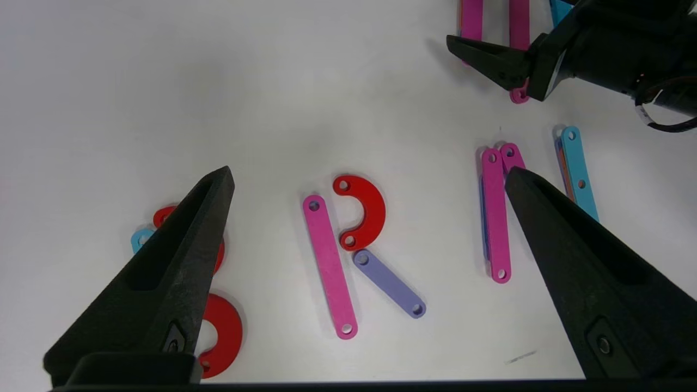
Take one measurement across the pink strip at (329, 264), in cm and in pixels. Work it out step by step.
Actual size ≈ 13.2 cm
Endpoints: (311, 195), (349, 338)
Size in the image = √((349 − 311)² + (338 − 195)²) = 148 px
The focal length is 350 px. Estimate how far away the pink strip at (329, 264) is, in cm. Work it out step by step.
Distance = focal length × actual size ÷ size in the image = 350 × 13.2 ÷ 148 = 31.2 cm
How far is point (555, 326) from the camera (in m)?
0.359
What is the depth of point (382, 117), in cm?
32.8
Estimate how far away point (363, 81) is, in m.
0.326
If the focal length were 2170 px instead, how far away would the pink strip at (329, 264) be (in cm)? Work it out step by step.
Distance = focal length × actual size ÷ size in the image = 2170 × 13.2 ÷ 148 = 193.5 cm
